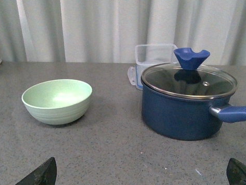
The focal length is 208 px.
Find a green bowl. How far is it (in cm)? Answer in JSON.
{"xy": [57, 100], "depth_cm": 46.8}
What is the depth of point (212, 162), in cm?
31.8
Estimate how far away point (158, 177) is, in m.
0.293
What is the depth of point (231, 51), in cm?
75.8
